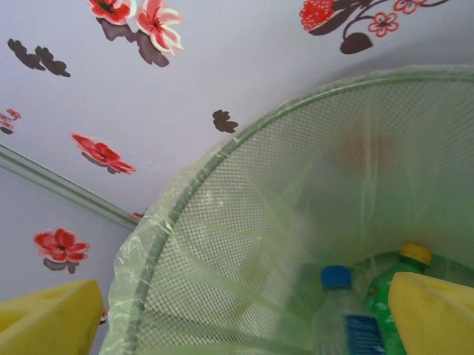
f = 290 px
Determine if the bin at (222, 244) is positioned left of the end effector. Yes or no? Yes
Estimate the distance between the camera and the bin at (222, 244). 10 inches
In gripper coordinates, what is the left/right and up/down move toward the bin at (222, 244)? 1 inch left and 3 inches down
